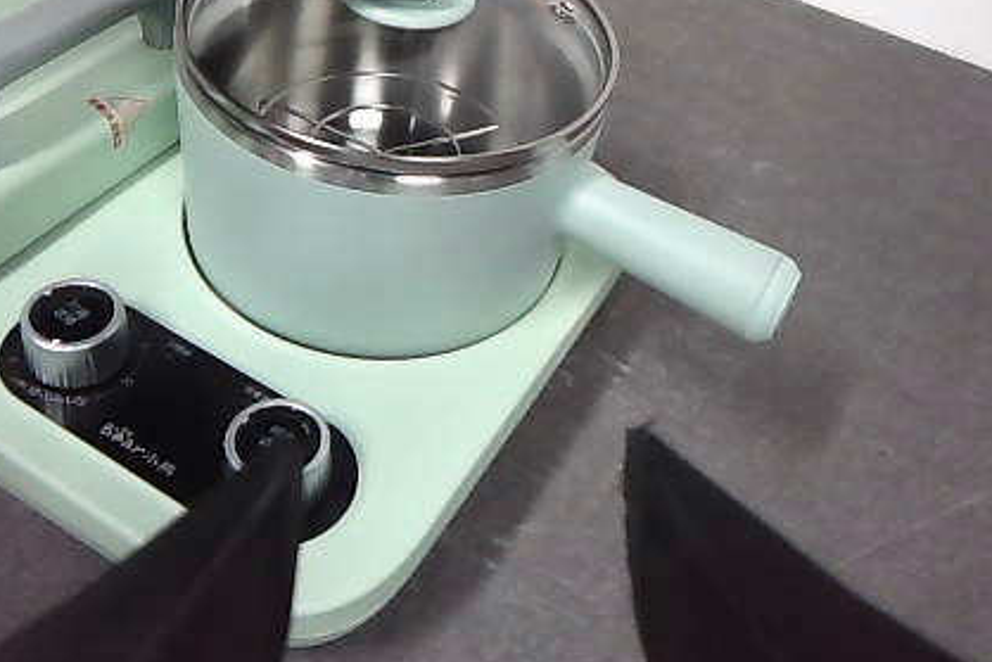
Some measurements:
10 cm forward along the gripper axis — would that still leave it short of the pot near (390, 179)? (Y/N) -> Y
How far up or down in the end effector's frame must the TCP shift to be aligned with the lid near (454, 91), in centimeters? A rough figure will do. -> down by 4 cm
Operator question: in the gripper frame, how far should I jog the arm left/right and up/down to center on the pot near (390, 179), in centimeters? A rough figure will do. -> left by 2 cm and down by 4 cm
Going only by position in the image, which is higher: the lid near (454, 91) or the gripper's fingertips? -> the lid near (454, 91)
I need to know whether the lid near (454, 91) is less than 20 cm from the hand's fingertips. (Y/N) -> N
